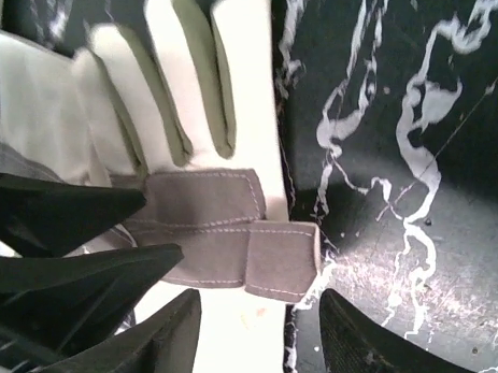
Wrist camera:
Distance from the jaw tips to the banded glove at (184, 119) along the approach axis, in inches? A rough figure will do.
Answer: 5
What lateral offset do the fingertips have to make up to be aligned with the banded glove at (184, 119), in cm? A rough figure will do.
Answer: 5 left
